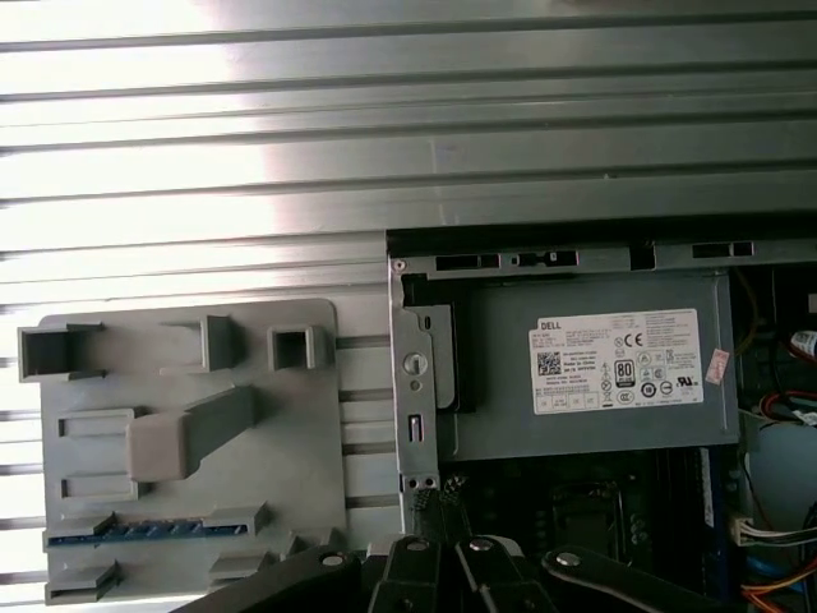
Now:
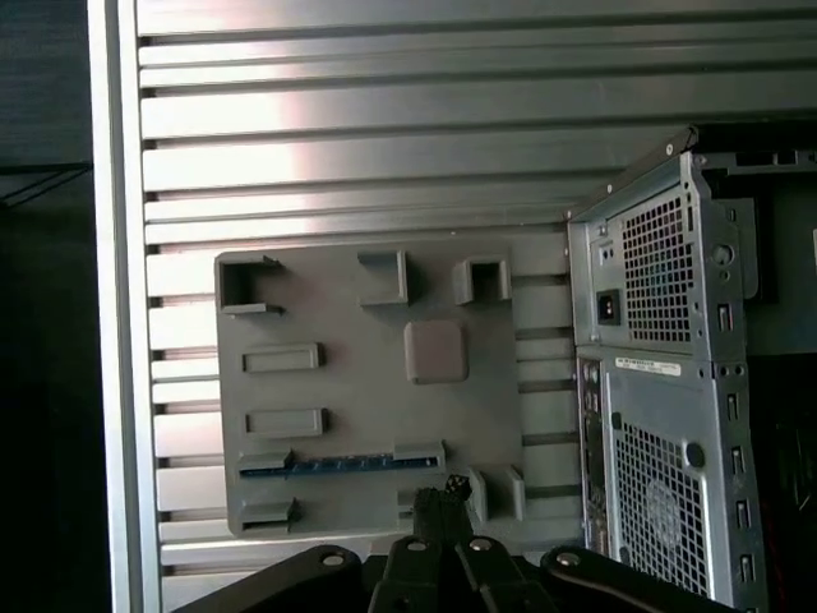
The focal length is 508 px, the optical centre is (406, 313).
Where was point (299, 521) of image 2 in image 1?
[120, 584]
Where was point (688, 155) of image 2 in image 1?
[389, 259]
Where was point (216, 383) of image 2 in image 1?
[42, 446]
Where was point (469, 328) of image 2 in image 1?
[291, 391]
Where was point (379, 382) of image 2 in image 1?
hidden
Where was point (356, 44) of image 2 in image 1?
[184, 103]
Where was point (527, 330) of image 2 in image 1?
[355, 391]
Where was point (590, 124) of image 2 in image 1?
[421, 181]
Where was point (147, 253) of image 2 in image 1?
out of view
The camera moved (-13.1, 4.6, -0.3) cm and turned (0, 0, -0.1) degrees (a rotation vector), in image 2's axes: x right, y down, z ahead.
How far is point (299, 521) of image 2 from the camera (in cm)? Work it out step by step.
Same point in image 1: (120, 584)
Lens distortion: small
Corrected for the turn = (120, 584) rotated by (0, 0, 0.1) degrees = (120, 584)
Parallax in x = 120 - 299 = -179 px
Pixels from centre = 120 - 406 = -286 px
Depth = (focal length * move right - pixels from centre * move ahead) / parallax = (508 * (-13.1) - (-286) * (-0.3)) / (-179) = (-6654.8 - 85.8) / (-179) = -6740.6 / (-179) = 37.7 cm
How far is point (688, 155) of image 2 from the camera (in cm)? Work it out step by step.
Same point in image 1: (389, 259)
Lens distortion: small
Corrected for the turn = (389, 259) rotated by (0, 0, 0.1) degrees = (389, 259)
Parallax in x = 389 - 688 = -299 px
Pixels from centre = 389 - 406 = -17 px
Depth = (focal length * move right - pixels from centre * move ahead) / parallax = (508 * (-13.1) - (-17) * (-0.3)) / (-299) = (-6654.8 - 5.1) / (-299) = -6659.9 / (-299) = 22.3 cm
